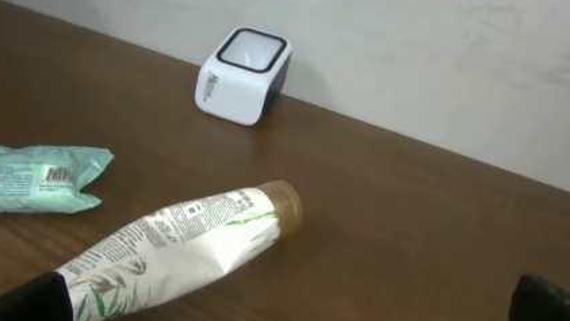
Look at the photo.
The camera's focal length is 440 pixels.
To line up with the tube near (178, 248), the gripper must shift left.
The fingertips would come level with the tube near (178, 248) after a forward move of 0.164 m.
